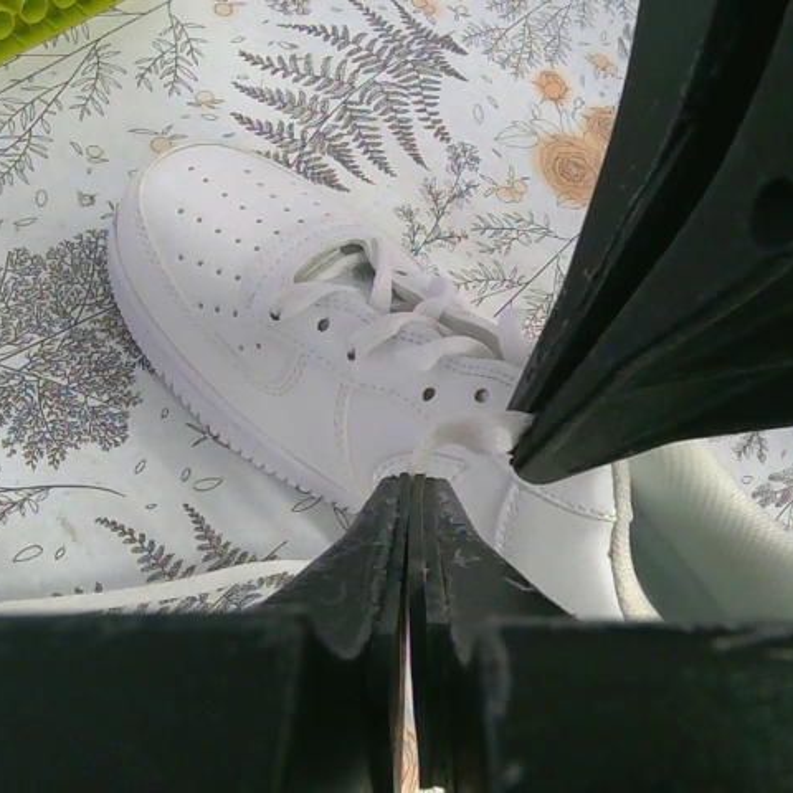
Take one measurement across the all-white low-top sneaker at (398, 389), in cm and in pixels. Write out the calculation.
Real span ≈ 7.8 cm
Endpoints: (324, 498), (460, 300)
Apparent span = √((460 − 324)² + (498 − 300)²) = 240 px
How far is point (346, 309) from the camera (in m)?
0.205
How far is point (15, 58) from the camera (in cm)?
29.2
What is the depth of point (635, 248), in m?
0.112
